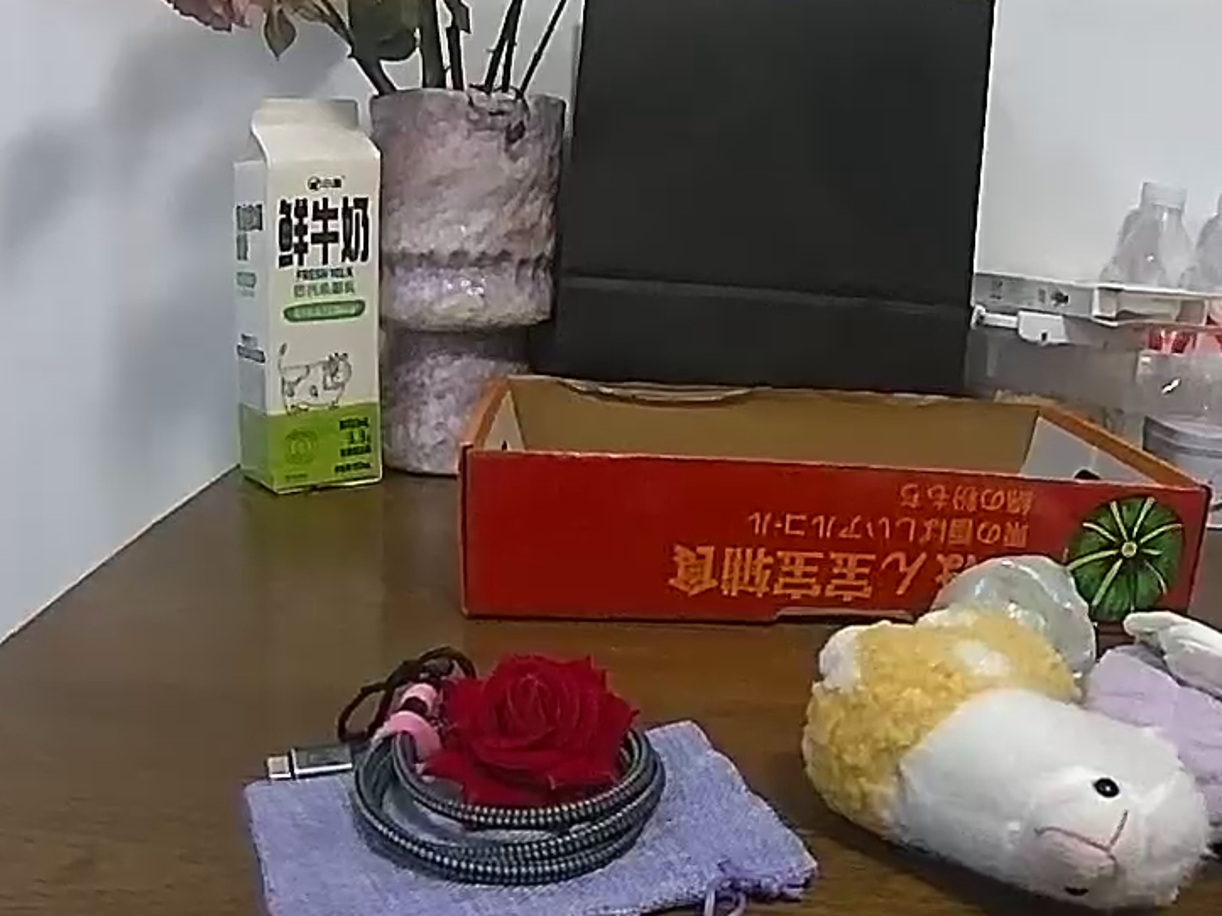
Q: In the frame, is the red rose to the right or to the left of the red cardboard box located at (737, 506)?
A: left
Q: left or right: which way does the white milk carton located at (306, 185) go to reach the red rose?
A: right
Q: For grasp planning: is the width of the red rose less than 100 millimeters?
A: yep
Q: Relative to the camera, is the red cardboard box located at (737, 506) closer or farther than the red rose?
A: farther
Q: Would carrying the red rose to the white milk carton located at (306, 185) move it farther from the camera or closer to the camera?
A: farther
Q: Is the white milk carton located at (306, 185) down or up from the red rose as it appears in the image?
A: up
